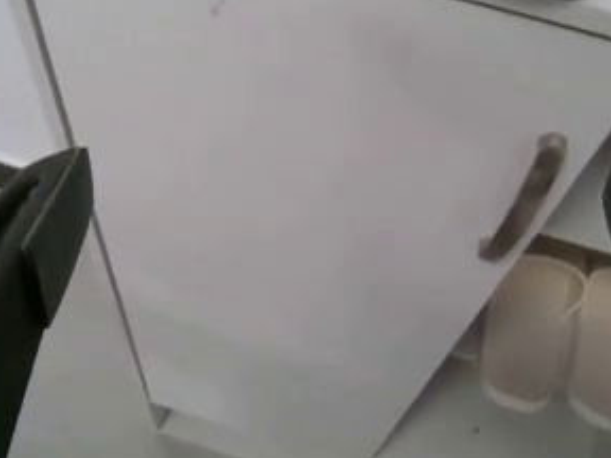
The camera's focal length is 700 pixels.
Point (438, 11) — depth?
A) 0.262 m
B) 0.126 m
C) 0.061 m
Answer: A
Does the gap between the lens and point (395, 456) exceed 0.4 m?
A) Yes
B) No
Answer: A
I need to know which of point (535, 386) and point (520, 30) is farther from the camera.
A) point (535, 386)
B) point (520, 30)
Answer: A
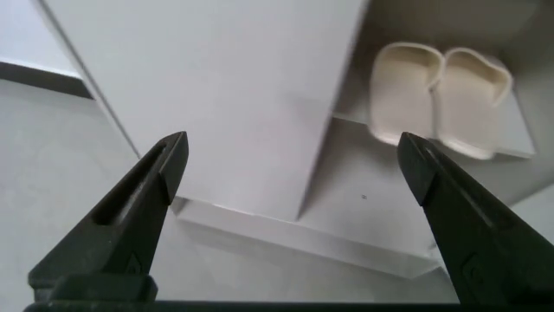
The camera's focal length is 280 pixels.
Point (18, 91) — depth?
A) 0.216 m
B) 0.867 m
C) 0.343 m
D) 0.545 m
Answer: B
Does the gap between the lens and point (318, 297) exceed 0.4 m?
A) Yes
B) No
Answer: A
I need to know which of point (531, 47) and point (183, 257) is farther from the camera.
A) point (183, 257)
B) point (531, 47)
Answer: A
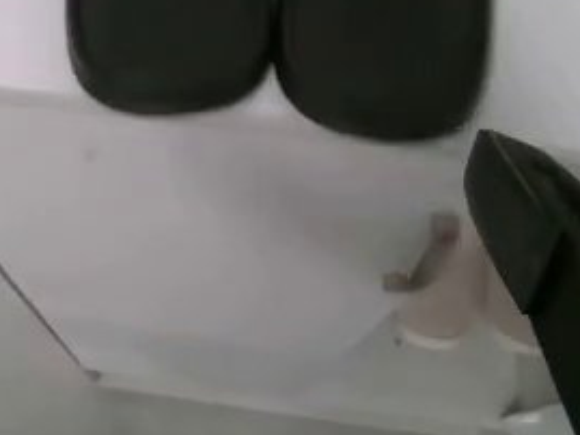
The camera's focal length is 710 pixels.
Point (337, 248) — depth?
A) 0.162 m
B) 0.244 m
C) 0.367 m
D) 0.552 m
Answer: C
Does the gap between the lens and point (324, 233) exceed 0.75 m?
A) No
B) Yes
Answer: A
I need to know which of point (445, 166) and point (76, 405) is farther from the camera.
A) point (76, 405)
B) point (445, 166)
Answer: A
